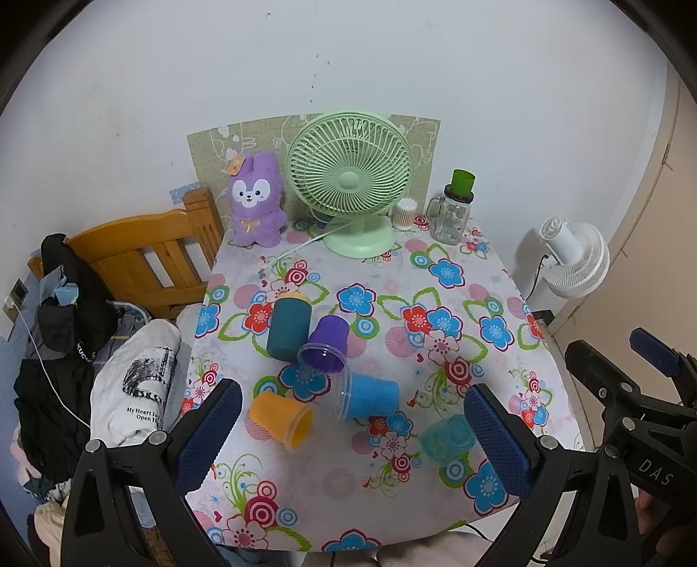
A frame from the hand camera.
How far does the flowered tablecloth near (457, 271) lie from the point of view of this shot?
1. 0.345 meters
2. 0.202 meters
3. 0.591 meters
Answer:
3
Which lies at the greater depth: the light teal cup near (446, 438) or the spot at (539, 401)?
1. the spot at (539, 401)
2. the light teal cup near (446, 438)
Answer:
1
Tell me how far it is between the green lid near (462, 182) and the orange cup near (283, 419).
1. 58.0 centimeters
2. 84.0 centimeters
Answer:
1
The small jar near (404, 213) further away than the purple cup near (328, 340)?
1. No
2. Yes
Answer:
2
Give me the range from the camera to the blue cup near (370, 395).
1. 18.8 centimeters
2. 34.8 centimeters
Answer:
2
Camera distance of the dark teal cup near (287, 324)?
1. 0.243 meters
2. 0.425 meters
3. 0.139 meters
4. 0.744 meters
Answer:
2
